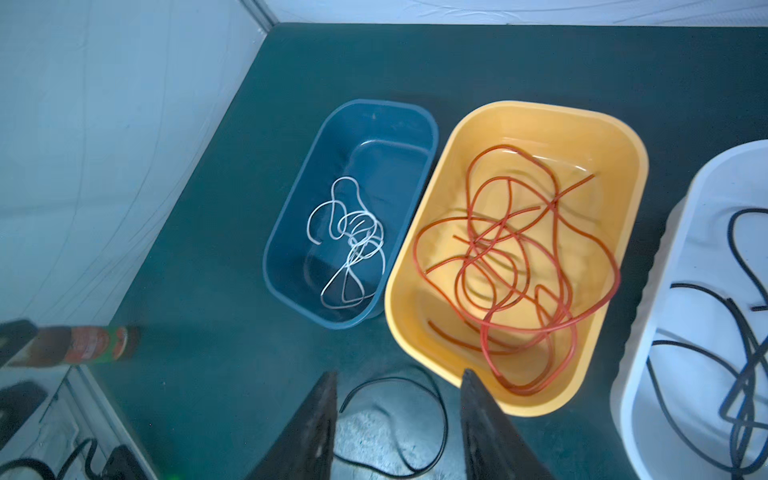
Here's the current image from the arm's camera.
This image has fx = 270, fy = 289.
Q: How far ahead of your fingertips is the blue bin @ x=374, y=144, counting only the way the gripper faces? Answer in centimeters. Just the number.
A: 33.6
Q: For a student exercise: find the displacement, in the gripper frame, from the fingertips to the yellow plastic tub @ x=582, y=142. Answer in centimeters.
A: 18.1 to the right / 4.2 up / 20.3 forward
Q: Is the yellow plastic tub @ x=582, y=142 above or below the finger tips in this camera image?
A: above
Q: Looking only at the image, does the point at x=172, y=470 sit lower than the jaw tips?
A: yes
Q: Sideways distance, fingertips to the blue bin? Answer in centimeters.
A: 2.8 to the left
